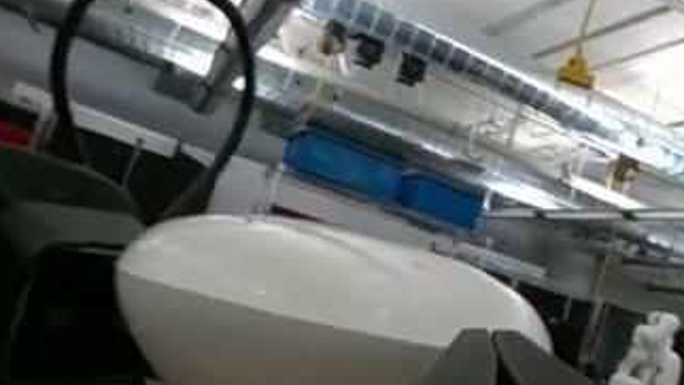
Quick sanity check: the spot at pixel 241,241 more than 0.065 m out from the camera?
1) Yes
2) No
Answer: 1
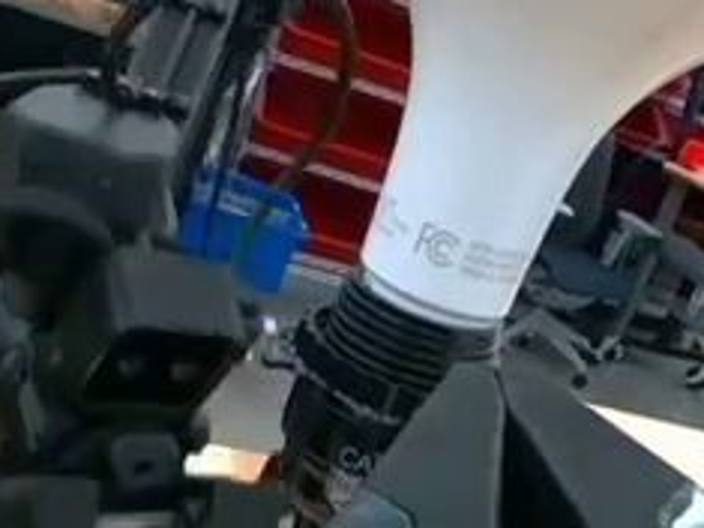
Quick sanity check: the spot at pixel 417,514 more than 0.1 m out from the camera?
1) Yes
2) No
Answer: 2
